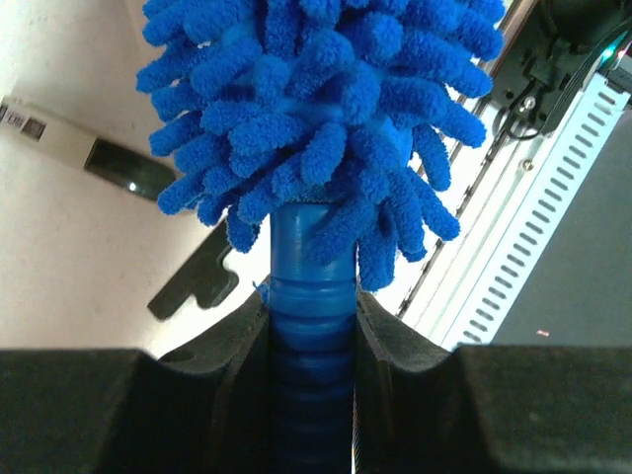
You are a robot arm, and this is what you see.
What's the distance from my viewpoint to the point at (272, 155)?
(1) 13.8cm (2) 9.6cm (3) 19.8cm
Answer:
(2) 9.6cm
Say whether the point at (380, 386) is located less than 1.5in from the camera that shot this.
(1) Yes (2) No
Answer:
(2) No
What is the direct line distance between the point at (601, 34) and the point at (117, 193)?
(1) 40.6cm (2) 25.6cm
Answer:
(1) 40.6cm
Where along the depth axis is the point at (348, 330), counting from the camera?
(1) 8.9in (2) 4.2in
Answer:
(2) 4.2in
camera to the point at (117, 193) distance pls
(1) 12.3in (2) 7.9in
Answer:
(1) 12.3in
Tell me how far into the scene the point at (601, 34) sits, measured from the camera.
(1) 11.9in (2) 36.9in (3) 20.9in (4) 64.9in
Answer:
(1) 11.9in
